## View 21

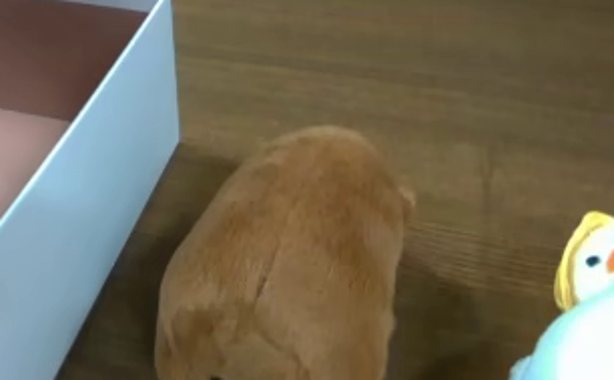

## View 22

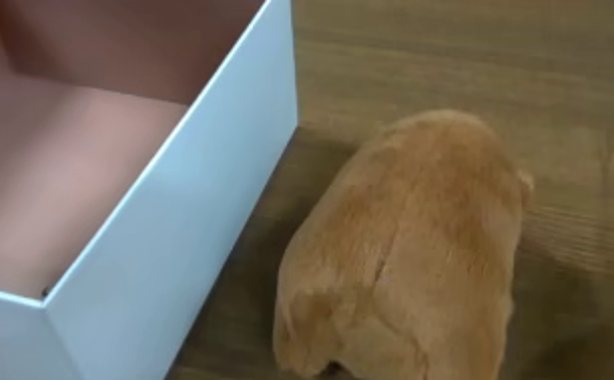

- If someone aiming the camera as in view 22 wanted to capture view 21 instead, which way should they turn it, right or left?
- Right
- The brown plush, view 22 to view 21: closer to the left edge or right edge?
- Left edge
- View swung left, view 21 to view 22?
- Yes
